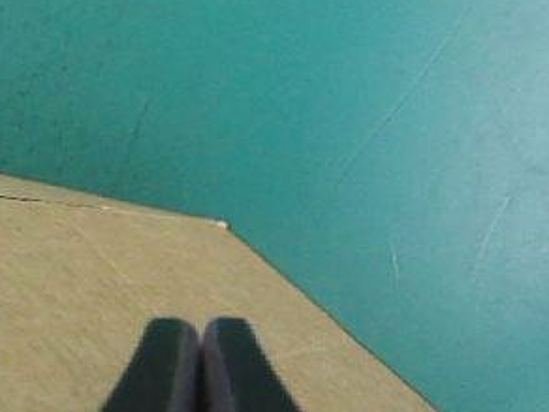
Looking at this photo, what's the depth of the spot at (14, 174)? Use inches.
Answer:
I'd say 13.1 inches.
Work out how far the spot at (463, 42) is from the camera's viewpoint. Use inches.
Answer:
The spot at (463, 42) sits about 10.7 inches away.
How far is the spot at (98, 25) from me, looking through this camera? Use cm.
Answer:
It's 32.3 centimeters away.
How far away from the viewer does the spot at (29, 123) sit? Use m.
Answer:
0.332 meters, roughly.
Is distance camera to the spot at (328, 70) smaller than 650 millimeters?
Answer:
Yep.
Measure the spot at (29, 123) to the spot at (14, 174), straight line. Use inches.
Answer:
It's about 0.8 inches.
